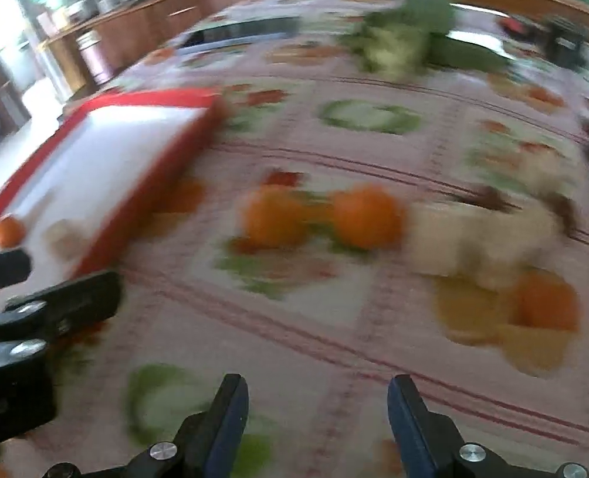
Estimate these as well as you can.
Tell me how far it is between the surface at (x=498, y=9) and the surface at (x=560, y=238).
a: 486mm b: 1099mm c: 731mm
b

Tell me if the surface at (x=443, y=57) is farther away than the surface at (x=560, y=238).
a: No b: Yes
b

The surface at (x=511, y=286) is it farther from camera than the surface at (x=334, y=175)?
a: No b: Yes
a

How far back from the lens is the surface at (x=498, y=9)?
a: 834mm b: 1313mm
a

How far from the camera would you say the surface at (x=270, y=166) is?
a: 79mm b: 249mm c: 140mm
b

